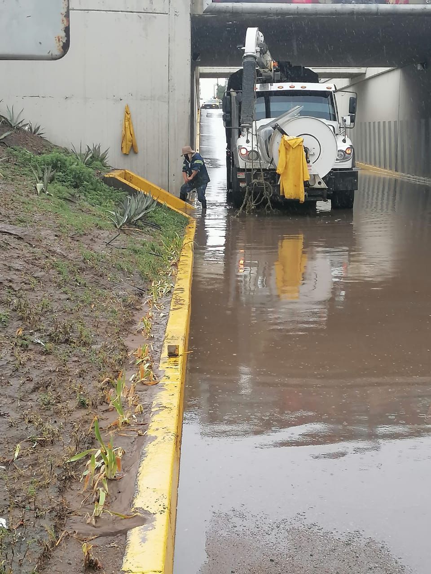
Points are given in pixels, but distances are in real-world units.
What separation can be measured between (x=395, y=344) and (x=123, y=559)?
4.08 m

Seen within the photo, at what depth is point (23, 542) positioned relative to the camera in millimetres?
3105

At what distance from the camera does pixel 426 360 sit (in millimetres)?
6141

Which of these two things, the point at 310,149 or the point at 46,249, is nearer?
the point at 46,249

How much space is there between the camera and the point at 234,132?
17.5 m

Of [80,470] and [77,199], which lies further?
[77,199]

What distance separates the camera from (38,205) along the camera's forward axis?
8.99 meters

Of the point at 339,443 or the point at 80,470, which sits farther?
the point at 339,443

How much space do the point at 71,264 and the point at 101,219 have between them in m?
3.27

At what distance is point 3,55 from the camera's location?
3.12 metres

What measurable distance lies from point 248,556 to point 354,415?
72.3 inches

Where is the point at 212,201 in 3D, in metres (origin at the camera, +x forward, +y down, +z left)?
(19.19, -2.20, 0.09)

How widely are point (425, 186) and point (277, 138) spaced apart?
11.8 meters

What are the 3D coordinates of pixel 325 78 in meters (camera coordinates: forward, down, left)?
(42.41, -11.88, -6.28)

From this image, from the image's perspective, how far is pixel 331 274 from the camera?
9414mm

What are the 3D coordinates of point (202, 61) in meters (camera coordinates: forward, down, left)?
(28.97, -8.78, 0.50)

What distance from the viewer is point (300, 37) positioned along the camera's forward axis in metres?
22.9

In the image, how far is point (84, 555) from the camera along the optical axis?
3.05 meters

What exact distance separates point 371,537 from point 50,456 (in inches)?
65.3

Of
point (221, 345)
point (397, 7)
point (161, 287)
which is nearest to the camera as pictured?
point (221, 345)

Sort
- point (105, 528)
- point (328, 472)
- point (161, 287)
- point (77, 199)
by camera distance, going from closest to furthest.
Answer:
point (105, 528) → point (328, 472) → point (161, 287) → point (77, 199)

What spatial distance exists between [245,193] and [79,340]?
1068 centimetres

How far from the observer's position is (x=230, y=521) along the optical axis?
3.73m
